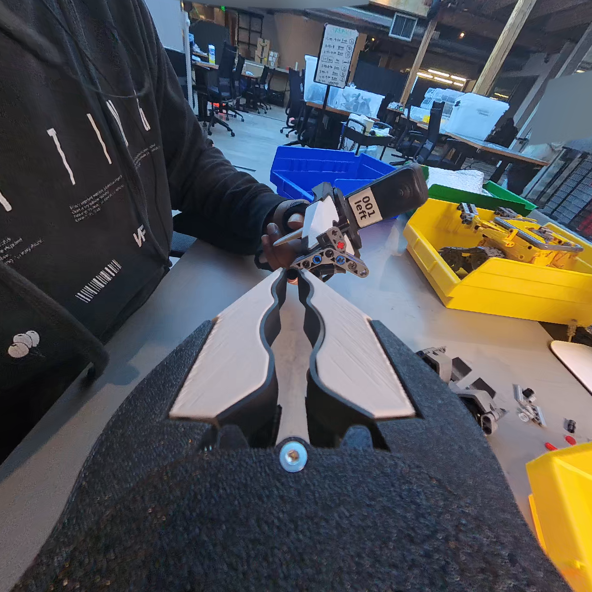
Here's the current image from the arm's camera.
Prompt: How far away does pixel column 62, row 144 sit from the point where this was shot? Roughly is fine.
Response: 17cm

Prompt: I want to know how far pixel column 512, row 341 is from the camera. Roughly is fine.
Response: 36cm

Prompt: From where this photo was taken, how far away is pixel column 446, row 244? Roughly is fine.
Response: 52cm

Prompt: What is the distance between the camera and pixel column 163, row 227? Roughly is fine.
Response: 30cm

